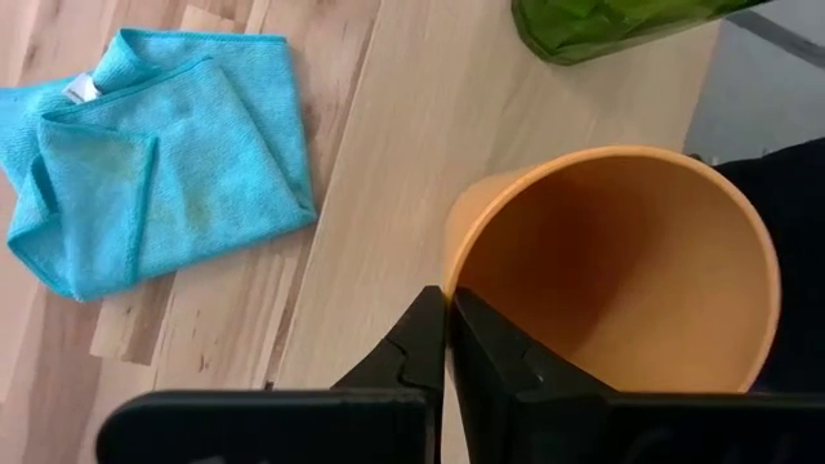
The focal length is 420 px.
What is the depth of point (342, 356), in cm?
21.6
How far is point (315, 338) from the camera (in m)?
0.211
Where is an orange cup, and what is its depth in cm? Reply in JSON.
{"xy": [619, 279], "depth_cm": 15.1}
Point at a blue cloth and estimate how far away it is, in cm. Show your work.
Pixel: (142, 163)
Edge pixels: (133, 28), (168, 272)
Size in pixels = √((168 - 133)² + (272 - 28)²) = 246 px
Physical size ≈ 17.8 cm
Distance from the camera = focal length · physical size / size in pixels = 420 · 17.8 / 246 = 30.4 cm
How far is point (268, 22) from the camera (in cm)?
32.5
